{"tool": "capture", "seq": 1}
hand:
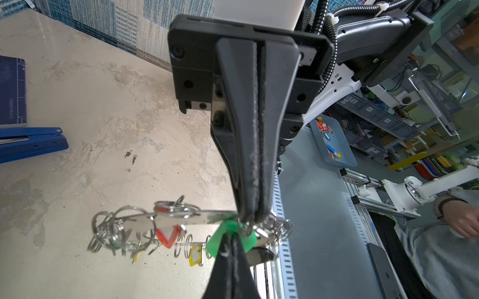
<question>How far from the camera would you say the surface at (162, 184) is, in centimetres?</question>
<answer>Around 39.4 cm.</answer>
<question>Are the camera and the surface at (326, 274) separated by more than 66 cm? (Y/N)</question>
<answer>N.</answer>
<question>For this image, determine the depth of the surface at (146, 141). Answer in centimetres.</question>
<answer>Around 43.3 cm.</answer>
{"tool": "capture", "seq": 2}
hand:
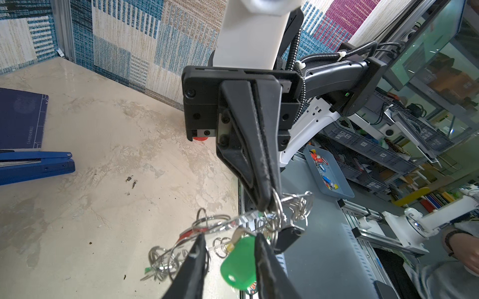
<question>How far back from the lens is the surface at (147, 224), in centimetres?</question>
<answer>Around 36.9 cm.</answer>
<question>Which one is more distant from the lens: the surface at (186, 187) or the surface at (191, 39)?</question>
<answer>The surface at (191, 39).</answer>
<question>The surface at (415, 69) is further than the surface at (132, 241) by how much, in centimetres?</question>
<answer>Around 28.3 cm.</answer>
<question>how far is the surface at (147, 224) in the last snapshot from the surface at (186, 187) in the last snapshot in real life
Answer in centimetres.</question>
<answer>Around 13.0 cm.</answer>
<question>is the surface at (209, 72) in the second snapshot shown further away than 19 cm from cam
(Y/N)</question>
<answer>N.</answer>
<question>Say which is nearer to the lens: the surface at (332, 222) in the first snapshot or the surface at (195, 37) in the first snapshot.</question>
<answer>The surface at (195, 37) in the first snapshot.</answer>
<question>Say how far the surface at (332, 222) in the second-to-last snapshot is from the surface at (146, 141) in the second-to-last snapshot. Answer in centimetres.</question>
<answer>Around 64.1 cm.</answer>
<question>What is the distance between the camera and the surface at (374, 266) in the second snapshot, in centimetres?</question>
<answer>Around 60.0 cm.</answer>
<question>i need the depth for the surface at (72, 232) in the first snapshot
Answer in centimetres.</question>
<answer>Around 28.5 cm.</answer>
